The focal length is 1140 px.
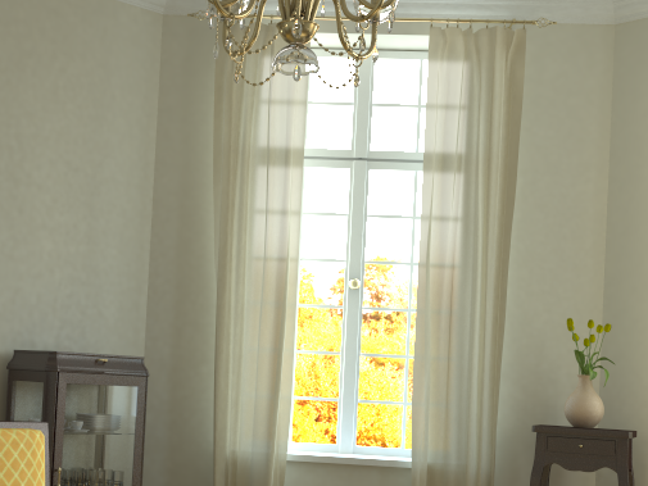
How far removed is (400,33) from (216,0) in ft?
13.7

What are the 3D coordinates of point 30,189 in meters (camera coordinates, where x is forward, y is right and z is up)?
(6.29, -1.64, 0.31)

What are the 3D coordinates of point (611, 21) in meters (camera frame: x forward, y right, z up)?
(7.05, 1.67, 1.29)

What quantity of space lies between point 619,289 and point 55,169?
332 centimetres

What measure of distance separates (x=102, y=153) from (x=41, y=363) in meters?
1.46

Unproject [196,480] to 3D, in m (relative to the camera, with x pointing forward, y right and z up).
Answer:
(6.70, -0.76, -1.42)

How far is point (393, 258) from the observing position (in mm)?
7202

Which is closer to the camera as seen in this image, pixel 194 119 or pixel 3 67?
pixel 3 67

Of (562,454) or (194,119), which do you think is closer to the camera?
(562,454)

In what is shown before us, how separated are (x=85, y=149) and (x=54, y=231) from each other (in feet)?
1.74

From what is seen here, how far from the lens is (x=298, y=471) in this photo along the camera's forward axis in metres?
6.72

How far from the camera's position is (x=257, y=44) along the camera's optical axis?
6869 mm

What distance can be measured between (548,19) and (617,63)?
1.57 ft

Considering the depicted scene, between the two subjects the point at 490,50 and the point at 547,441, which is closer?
the point at 547,441

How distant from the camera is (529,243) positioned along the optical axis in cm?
690

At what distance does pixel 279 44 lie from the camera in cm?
685

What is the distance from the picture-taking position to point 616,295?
22.3 ft

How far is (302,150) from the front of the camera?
6.78 meters

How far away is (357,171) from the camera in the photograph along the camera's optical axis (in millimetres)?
7234

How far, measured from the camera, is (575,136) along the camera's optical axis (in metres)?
6.99

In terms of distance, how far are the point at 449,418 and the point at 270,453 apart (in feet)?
3.46
